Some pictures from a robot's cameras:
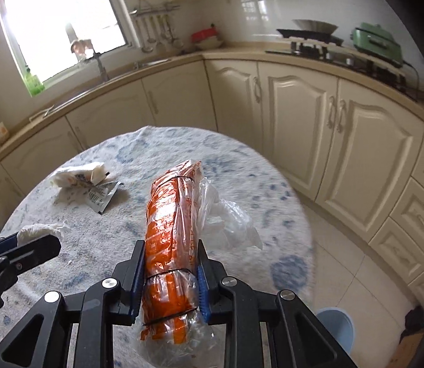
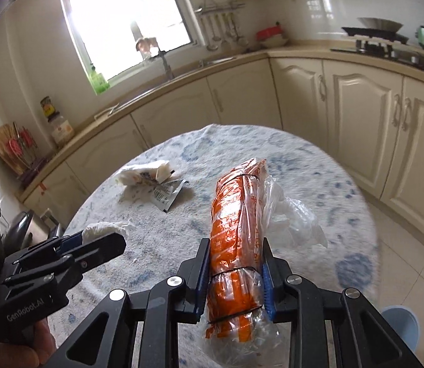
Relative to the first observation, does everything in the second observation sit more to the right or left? Right.
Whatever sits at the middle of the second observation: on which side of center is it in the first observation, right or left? Left.
